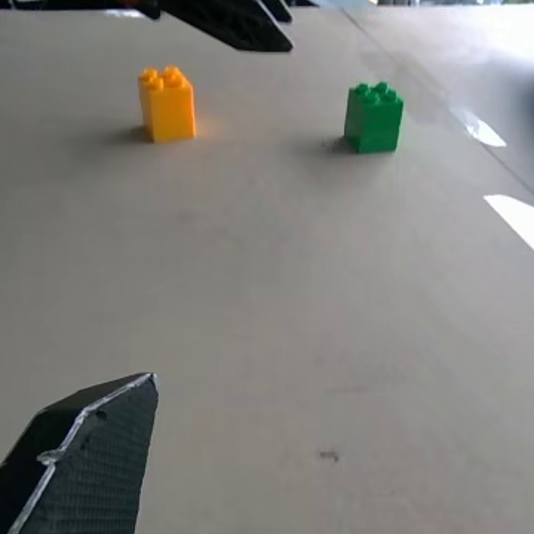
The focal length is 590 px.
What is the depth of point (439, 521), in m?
0.215
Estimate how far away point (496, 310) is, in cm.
30.0
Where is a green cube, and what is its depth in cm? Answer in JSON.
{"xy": [374, 109], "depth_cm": 39.0}
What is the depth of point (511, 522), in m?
0.216
